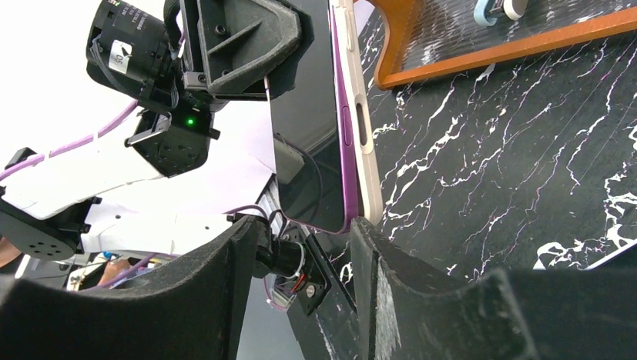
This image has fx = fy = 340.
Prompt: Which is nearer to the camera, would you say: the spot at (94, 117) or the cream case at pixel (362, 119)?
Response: the cream case at pixel (362, 119)

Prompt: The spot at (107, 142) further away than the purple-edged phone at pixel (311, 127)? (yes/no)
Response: yes

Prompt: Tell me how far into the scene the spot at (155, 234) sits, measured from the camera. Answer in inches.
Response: 18.5 in

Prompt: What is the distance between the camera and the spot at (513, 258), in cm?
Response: 30.7 cm

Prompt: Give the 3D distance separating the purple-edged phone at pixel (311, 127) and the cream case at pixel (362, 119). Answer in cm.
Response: 2.7 cm

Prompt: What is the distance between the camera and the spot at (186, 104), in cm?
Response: 31.7 cm

